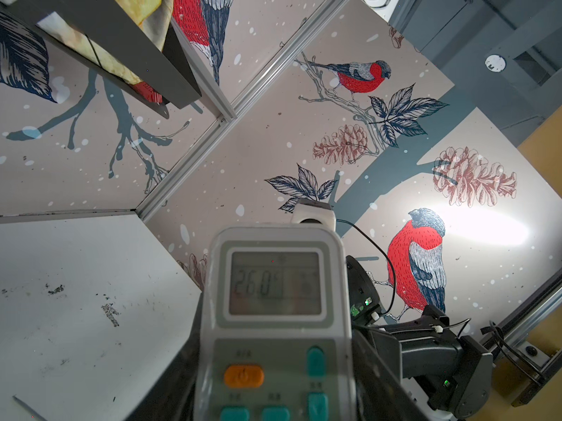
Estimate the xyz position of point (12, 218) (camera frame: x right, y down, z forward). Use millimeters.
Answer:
(-484, 14, 414)

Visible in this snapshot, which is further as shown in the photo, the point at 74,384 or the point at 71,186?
the point at 71,186

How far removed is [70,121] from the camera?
39.8 centimetres

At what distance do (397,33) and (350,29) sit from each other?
137 mm

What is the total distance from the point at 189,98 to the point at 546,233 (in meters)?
0.986

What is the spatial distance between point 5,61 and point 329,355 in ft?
1.543

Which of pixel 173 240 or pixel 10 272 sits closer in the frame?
pixel 10 272

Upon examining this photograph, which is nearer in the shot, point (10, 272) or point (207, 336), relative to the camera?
point (207, 336)

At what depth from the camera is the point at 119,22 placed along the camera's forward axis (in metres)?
0.182

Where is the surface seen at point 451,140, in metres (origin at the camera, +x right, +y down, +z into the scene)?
(0.498, -0.192, 0.703)

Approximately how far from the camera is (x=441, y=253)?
28.52 inches

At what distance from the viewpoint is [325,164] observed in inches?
28.97

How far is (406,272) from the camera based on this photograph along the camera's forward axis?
73.4cm

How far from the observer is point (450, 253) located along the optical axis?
72.2 centimetres

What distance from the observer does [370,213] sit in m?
0.732

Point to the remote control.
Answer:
[274,292]

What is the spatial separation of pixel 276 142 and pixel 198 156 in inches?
10.06

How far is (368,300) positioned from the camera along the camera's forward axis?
24.4 cm
